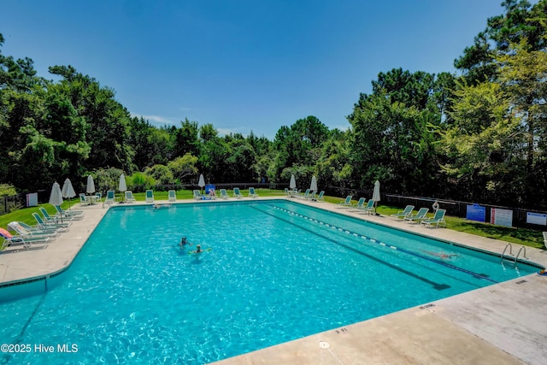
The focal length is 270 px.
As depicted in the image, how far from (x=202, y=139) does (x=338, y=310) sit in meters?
35.8

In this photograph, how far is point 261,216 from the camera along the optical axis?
16.9 m

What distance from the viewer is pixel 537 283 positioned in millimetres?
6547

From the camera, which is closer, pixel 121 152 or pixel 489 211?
pixel 489 211

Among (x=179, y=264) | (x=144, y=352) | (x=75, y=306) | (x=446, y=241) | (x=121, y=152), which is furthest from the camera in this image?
(x=121, y=152)

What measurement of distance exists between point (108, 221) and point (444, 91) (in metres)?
25.3

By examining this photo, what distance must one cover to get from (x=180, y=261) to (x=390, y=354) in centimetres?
706

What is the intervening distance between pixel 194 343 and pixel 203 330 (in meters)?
0.40

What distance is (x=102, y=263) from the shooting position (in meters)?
8.62

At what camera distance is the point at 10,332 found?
4.98 m

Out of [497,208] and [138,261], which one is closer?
[138,261]

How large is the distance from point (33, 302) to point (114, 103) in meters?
27.8

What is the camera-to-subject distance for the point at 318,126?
5494 centimetres

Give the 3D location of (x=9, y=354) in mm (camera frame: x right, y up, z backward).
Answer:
(-4303, -2803, -4402)

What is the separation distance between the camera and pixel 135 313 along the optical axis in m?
5.82

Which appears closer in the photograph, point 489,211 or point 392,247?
point 392,247

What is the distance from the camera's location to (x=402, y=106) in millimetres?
19594

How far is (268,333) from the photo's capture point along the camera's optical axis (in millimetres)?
5227

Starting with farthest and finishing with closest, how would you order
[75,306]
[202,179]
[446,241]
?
[202,179], [446,241], [75,306]

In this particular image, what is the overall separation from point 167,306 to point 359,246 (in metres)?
7.58

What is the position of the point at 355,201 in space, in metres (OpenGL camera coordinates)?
(6.26, -1.43, -20.47)

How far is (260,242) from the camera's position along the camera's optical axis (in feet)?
37.0

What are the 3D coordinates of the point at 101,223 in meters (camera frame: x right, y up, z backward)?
(-8.94, -2.13, -14.00)
